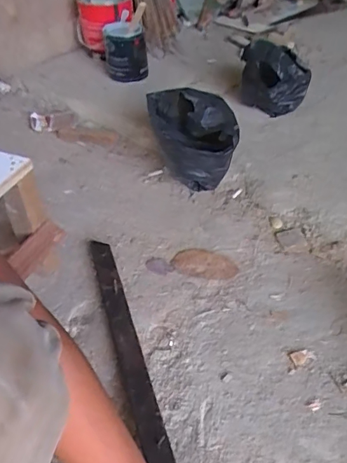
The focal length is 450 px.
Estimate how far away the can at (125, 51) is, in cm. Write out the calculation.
Edges: (125, 22), (125, 82)
True size: about 15.9 cm
Size in the image = 82 - 22 = 60 px
Depth = focal length * true size / size in the image = 450 * 15.9 / 60 = 119.2 cm
